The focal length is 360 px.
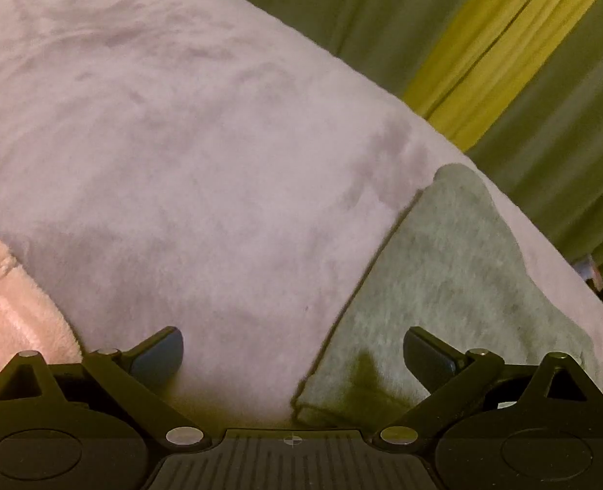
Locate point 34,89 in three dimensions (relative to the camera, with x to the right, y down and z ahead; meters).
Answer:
(-0.201, -0.119, 0.201)

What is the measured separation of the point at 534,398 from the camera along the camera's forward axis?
65 mm

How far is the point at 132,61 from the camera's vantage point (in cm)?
26.3

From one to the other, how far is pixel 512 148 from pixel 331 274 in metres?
1.18

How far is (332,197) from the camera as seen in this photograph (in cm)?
28.4

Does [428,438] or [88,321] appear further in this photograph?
[88,321]

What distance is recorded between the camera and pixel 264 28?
39.9cm

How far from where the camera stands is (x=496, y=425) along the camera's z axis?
5.9 cm

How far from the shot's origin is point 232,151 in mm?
262

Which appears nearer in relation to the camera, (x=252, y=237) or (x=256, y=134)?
(x=252, y=237)

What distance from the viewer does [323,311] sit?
0.23 meters

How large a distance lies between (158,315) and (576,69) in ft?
4.23

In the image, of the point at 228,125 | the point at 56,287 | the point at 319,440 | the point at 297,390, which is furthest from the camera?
the point at 228,125

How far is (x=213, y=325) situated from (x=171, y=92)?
0.19 m

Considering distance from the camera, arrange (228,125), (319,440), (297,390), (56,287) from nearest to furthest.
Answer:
(319,440) → (56,287) → (297,390) → (228,125)

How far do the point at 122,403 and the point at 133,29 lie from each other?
0.35 metres

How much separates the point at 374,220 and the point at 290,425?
0.579ft

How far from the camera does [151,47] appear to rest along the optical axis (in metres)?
0.28

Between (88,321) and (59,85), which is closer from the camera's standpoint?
(88,321)

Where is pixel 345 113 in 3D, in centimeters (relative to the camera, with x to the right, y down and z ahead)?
(4.8, -13.9, 36.7)

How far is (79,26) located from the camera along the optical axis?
25.3 centimetres

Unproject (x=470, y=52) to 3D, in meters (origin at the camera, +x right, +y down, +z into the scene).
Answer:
(0.533, -0.600, 0.927)

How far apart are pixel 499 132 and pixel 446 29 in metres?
0.40
